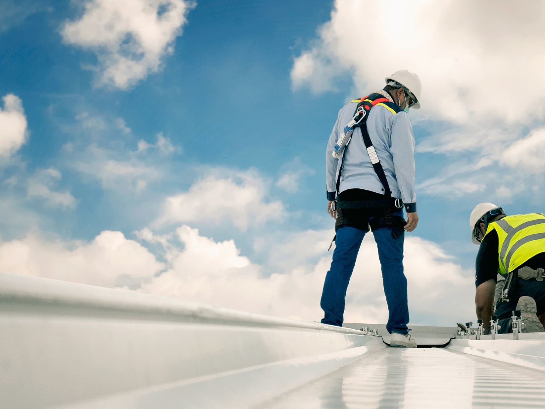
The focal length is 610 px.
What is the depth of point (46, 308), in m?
1.249
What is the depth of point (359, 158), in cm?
382.5
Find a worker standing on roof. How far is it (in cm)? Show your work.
Location: (374, 195)
Edge pixels: (389, 76), (391, 344)
Apparent span = sqrt((391 - 389)^2 + (344 - 76)^2) = 268 px
True span: about 167.4 cm
Depth = focal length * true span / apparent span = 610 * 167.4 / 268 = 381.0 cm
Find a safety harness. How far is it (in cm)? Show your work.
Location: (376, 164)
Edge pixels: (362, 98), (372, 228)
Apparent span = sqrt((372 - 362)^2 + (228 - 98)^2) = 130 px
True span: about 80.9 cm
Depth = focal length * true span / apparent span = 610 * 80.9 / 130 = 379.6 cm
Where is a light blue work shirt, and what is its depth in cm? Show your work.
Location: (385, 148)
Edge pixels: (325, 169), (414, 141)
Apparent span = sqrt((414 - 325)^2 + (169 - 141)^2) = 93 px
True span: about 58.4 cm
Depth = focal length * true span / apparent span = 610 * 58.4 / 93 = 383.1 cm
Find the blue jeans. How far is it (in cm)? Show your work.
Location: (345, 272)
Edge pixels: (345, 227), (390, 332)
Apparent span = sqrt((390 - 345)^2 + (332 - 227)^2) = 114 px
True span: about 70.7 cm
Depth = focal length * true span / apparent span = 610 * 70.7 / 114 = 378.3 cm
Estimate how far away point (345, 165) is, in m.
3.860
